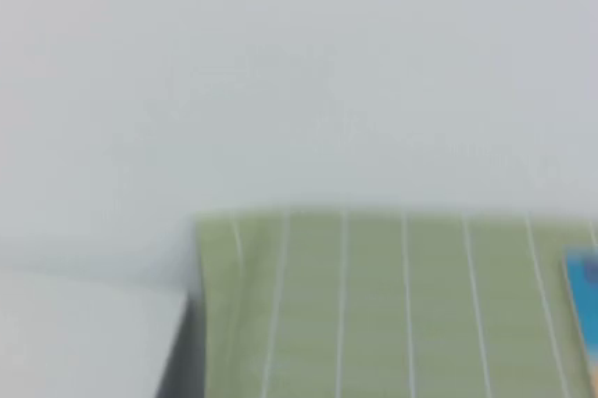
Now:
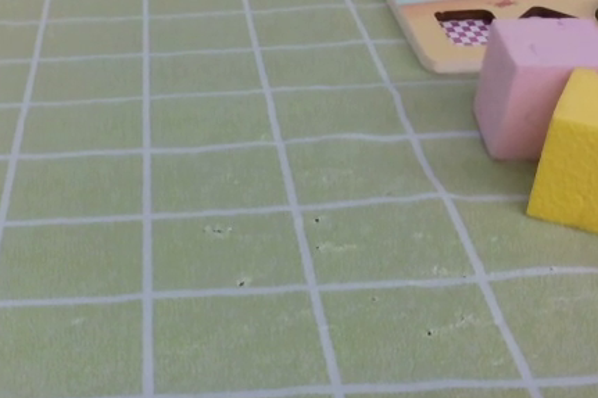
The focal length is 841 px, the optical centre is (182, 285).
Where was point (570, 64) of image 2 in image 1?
out of view
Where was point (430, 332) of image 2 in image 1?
out of view
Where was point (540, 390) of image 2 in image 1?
out of view
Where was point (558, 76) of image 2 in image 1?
out of view
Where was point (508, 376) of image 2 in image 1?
out of view
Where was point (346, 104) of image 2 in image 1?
out of view
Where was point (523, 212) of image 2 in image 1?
out of view
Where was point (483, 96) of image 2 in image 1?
out of view
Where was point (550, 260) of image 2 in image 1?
out of view
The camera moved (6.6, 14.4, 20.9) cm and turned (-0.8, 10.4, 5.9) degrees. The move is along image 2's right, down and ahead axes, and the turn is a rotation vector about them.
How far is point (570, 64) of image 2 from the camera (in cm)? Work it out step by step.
Same point in image 1: out of view, so can't triangulate
Depth ≈ 27.3 cm
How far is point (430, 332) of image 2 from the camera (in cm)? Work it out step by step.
Same point in image 1: out of view, so can't triangulate
Depth ≈ 23.3 cm
